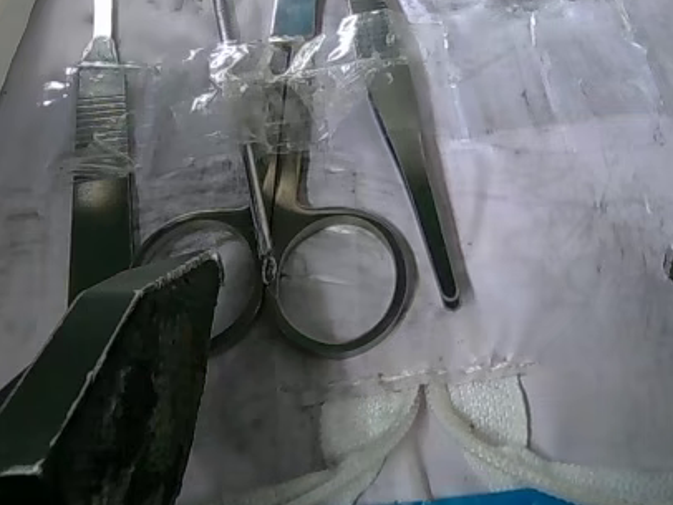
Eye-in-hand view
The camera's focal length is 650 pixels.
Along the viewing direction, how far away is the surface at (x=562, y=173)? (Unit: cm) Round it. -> ~11 cm
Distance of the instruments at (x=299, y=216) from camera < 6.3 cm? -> no
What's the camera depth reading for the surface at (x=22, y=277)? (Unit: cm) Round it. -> ~12 cm
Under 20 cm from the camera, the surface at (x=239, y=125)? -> yes
